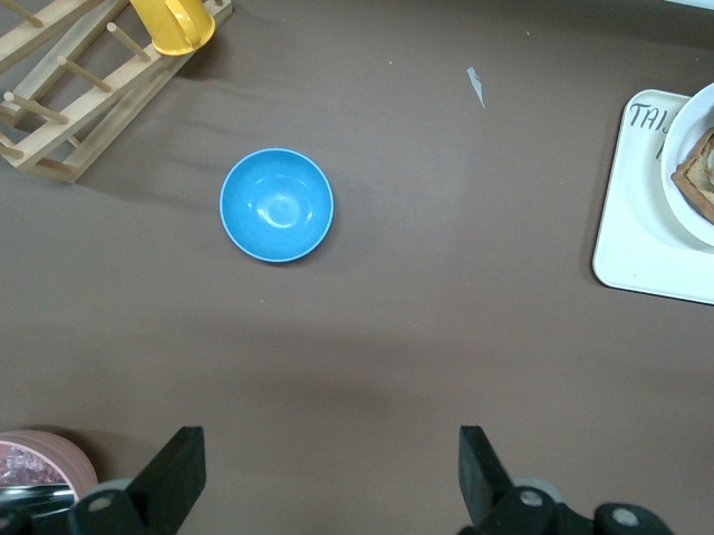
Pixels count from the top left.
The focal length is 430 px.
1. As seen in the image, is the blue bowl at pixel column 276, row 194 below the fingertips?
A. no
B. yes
A
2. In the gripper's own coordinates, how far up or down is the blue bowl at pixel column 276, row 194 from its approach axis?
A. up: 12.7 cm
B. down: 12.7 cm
A
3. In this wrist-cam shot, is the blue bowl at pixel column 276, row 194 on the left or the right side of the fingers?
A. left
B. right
A
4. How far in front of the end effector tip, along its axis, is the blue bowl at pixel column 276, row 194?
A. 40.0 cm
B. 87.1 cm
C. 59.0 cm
A
